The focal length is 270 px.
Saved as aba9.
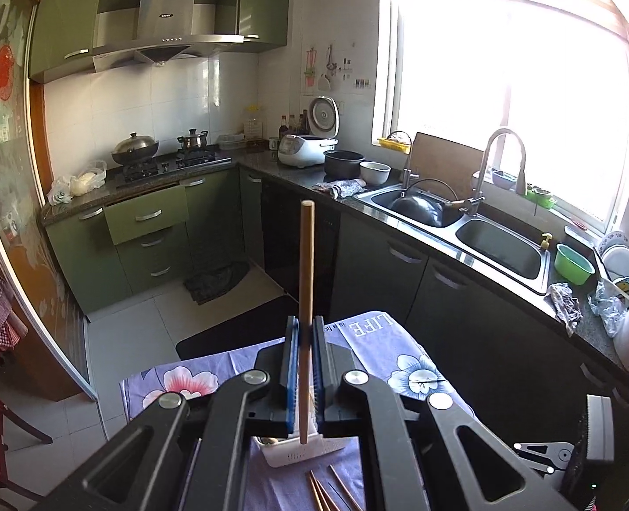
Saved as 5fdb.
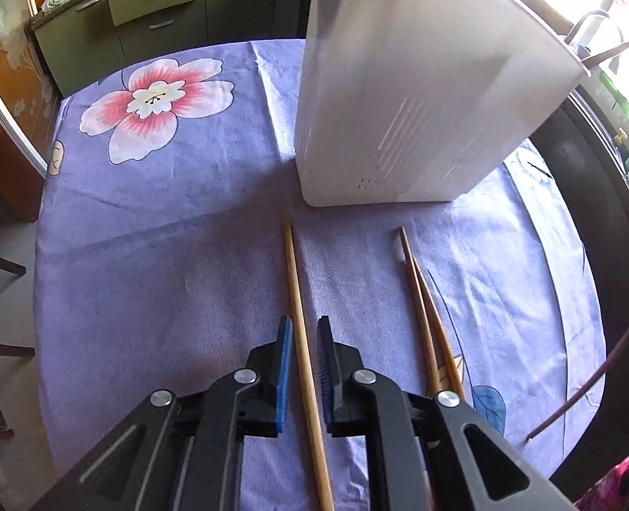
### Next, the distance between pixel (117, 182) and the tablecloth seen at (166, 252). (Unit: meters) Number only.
0.08

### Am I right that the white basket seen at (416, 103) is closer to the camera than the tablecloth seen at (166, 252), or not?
Yes.

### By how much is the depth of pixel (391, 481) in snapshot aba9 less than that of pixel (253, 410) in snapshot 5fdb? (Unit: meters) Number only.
0.03

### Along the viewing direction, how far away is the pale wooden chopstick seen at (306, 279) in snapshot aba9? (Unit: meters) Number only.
0.12

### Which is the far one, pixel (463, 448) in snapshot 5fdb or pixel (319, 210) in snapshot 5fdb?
pixel (319, 210) in snapshot 5fdb

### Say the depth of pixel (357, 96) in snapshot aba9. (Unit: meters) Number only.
1.41

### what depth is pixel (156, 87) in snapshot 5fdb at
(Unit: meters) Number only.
0.20

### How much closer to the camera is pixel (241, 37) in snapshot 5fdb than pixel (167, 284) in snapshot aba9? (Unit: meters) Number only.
0.53

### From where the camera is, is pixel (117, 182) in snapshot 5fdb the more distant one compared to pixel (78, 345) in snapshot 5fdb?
Yes.

